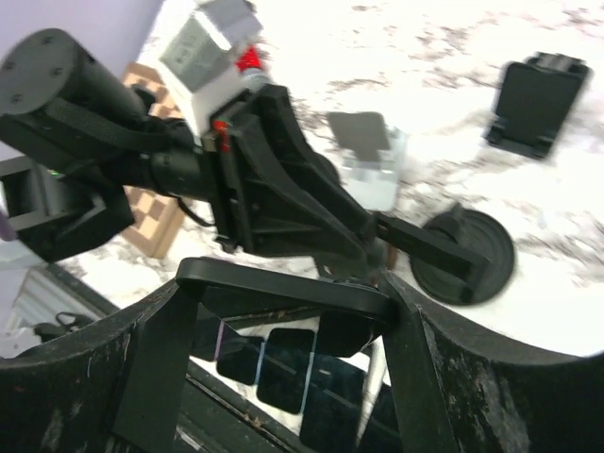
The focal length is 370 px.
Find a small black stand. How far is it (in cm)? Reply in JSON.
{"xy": [542, 87], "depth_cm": 34.6}
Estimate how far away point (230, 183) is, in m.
0.231
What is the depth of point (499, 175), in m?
0.427
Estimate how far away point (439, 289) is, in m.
0.419
